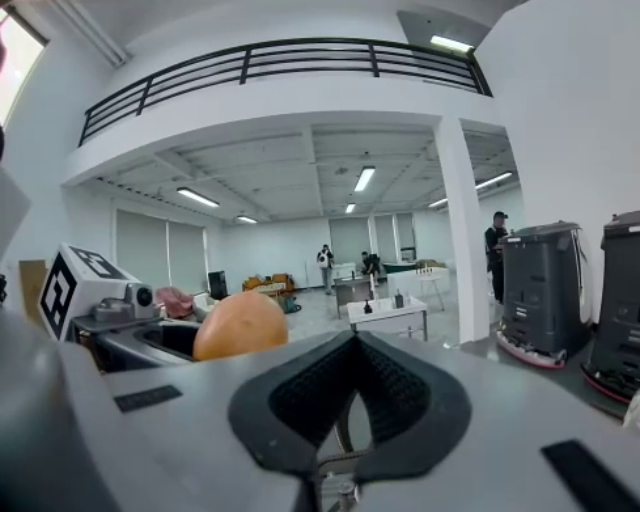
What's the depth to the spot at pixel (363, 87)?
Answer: 1439 millimeters
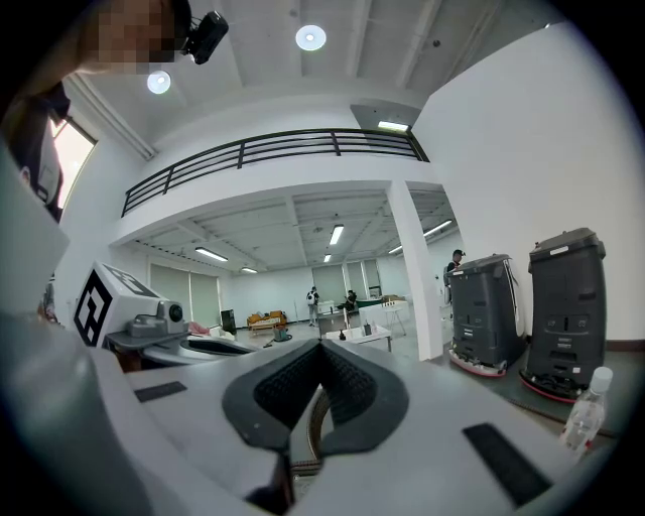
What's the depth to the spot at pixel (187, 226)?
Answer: 2044 millimeters
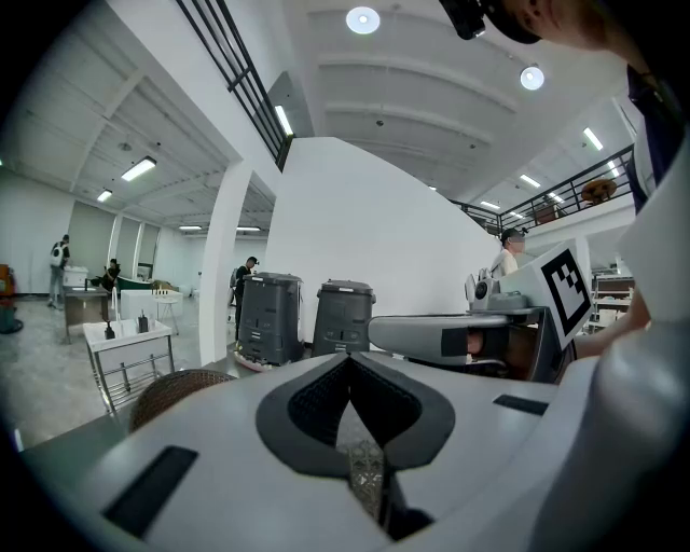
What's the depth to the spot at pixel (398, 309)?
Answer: 2269 millimeters
